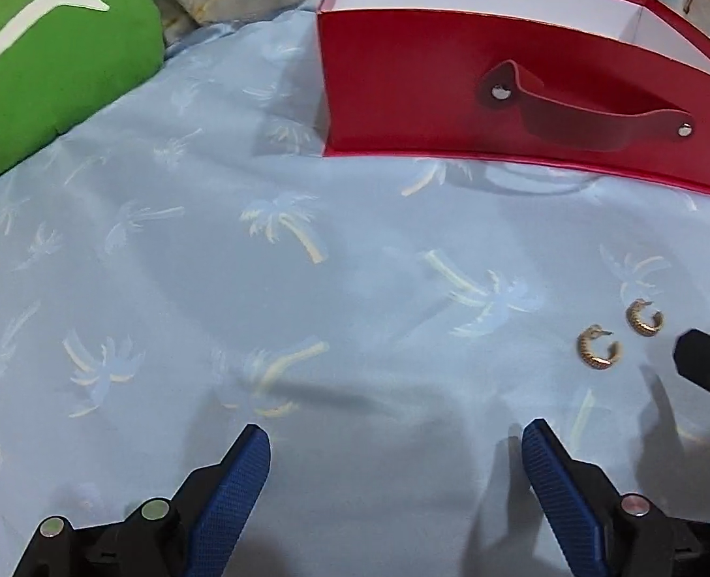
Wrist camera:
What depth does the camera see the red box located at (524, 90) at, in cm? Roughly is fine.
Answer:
16cm
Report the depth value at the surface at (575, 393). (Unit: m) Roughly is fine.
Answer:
0.13m
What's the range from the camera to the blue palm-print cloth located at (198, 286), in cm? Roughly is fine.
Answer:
17cm
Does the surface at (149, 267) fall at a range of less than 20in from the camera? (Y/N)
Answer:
Y
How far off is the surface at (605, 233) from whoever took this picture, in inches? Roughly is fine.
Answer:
7in
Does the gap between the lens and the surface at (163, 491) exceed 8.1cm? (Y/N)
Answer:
Y
